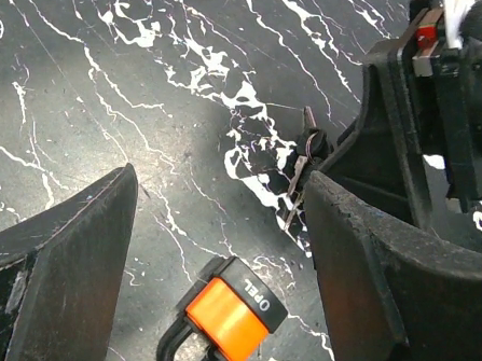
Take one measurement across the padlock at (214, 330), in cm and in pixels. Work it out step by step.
Actual span ≈ 4.2 cm
Endpoints: (188, 305), (244, 360)
Apparent span = √((244 - 188)² + (360 - 305)²) = 78 px
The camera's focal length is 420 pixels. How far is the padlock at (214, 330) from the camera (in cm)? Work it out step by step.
Depth = focal length × actual span / apparent span = 420 × 4.2 / 78 = 22.6 cm
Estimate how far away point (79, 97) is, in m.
0.27
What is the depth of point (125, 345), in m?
0.23
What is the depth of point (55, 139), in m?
0.26
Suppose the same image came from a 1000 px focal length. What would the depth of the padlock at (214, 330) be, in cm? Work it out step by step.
Depth = focal length × actual span / apparent span = 1000 × 4.2 / 78 = 53.8 cm
